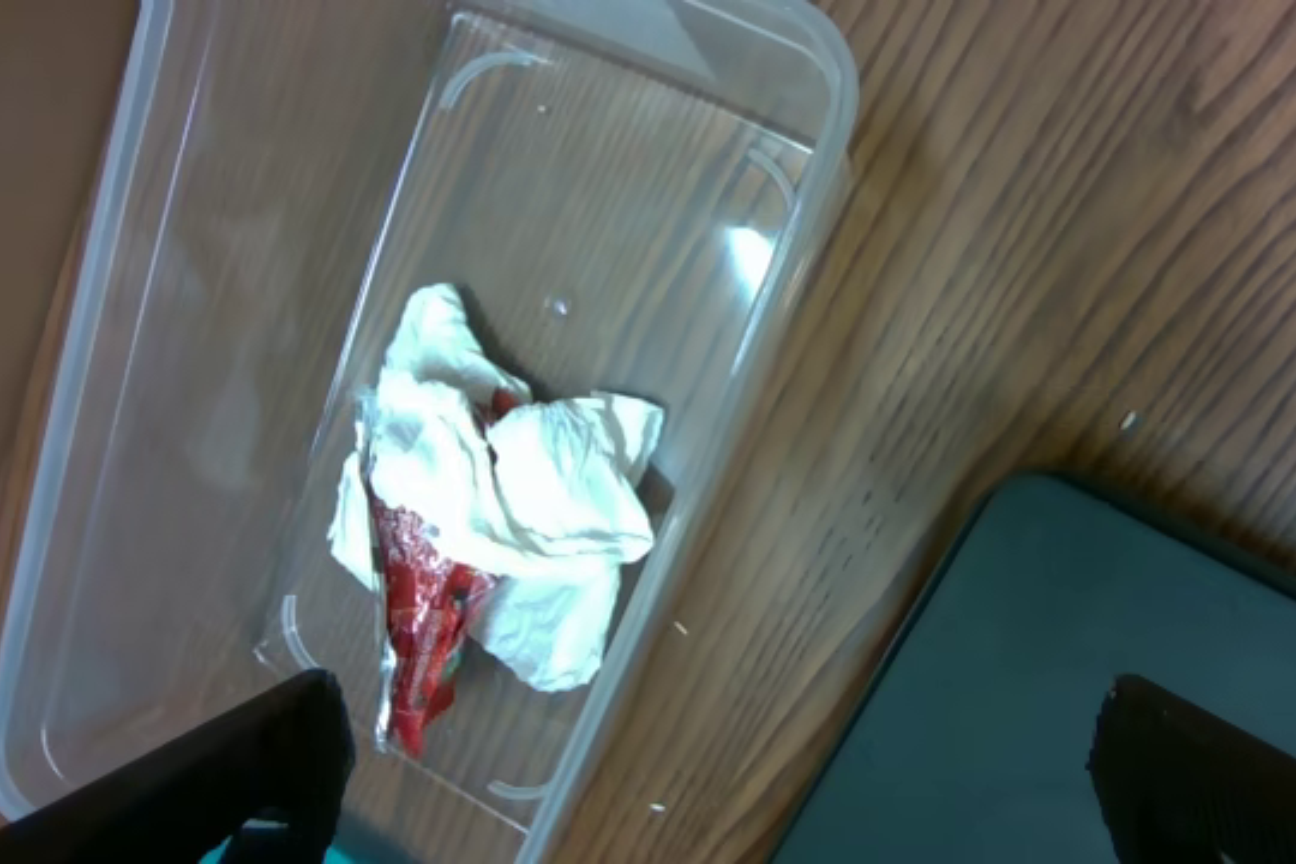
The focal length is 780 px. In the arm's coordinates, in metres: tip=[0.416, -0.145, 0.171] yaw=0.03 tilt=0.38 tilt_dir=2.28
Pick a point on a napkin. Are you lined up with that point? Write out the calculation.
Napkin: at (534, 502)
Spot straight below the gripper: (848, 465)
Offset right in the image ~ -0.100 m
Offset up in the image ~ -0.012 m
Image right, in the arm's axes = (cos(yaw), sin(yaw)) = (cos(0.03), sin(0.03)) = (1.000, 0.030)
Image up, in the arm's axes = (-sin(yaw), cos(yaw)) = (-0.030, 1.000)
Move = offset right * image right + offset up * image up = -0.100 * (1.000, 0.030) + (-0.012) * (-0.030, 1.000) = (-0.100, -0.015) m
Target = tip + move = (0.416, -0.145) + (-0.100, -0.015) = (0.316, -0.160) m
Distance to move = sqrt((-0.100)**2 + (-0.015)**2) = 0.101 m
Lined up (within 0.02 m)? 0.101 >= 0.02, so no
